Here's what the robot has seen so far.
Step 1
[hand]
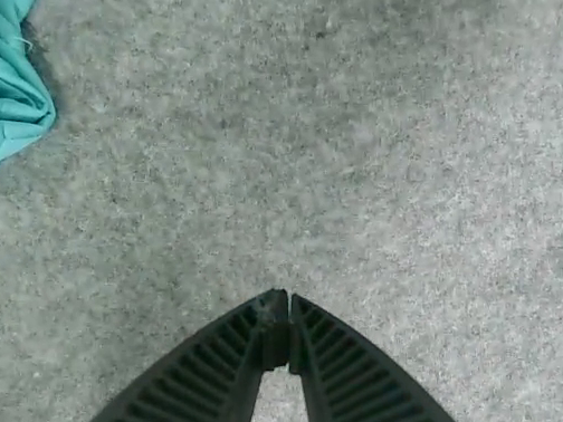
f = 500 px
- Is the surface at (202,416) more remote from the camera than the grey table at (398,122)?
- no
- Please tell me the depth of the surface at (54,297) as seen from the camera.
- 0.228m
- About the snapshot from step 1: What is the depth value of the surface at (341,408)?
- 0.090m
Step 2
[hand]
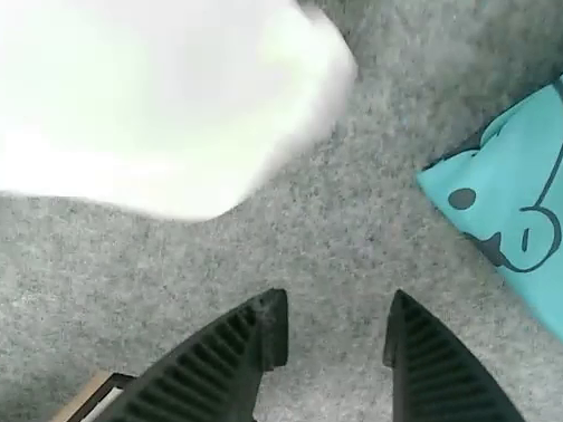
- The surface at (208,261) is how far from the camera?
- 0.234m
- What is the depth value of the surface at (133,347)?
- 0.256m
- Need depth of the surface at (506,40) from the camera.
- 0.185m
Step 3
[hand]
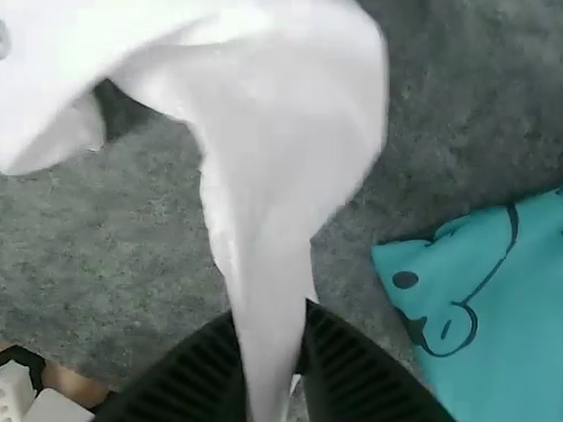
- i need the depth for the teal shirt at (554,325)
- 0.217m
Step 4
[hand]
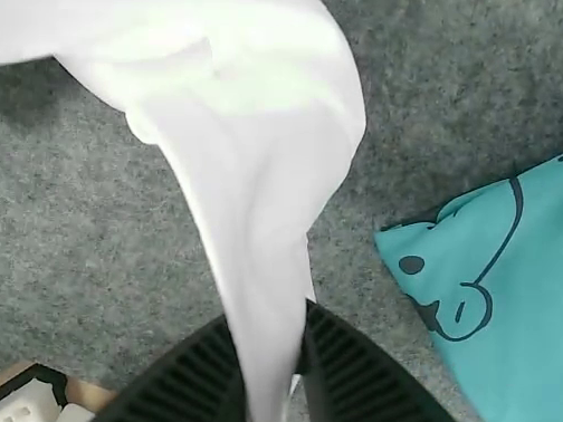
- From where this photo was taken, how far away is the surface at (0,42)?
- 0.193m
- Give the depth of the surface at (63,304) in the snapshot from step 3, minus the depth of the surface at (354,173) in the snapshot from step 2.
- 0.037m
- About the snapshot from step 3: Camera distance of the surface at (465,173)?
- 0.212m
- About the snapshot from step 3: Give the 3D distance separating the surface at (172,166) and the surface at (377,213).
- 0.091m
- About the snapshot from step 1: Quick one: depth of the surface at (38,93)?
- 0.204m
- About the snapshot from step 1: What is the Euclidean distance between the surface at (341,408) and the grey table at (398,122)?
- 0.158m
